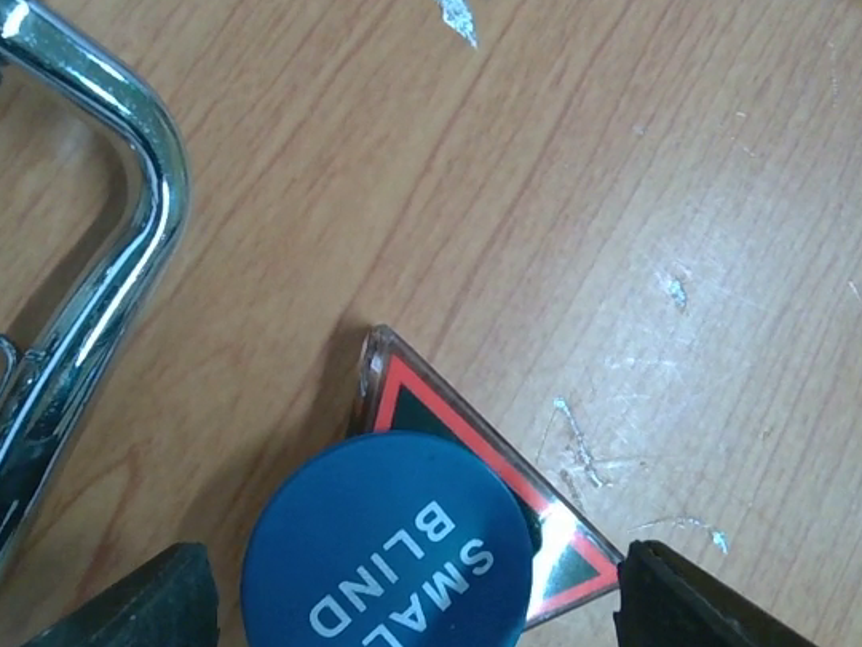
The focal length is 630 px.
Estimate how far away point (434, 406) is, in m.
0.105
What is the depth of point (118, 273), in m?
0.093
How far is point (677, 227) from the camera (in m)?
0.129
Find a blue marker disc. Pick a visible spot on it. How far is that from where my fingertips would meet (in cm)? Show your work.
Where the fingertips would meet: at (415, 583), depth ≈ 9.5 cm
Blue marker disc: at (388, 567), depth ≈ 9.9 cm
Ahead = object depth - fingertip depth = 9.9 - 9.5 = 0.4 cm
Right of the fingertips ≈ -0.4 cm
Down from the fingertips ≈ -0.1 cm
Distance = √(ahead² + right² + down²) = √(0.4² + (-0.4)² + (-0.1)²) = 0.6 cm
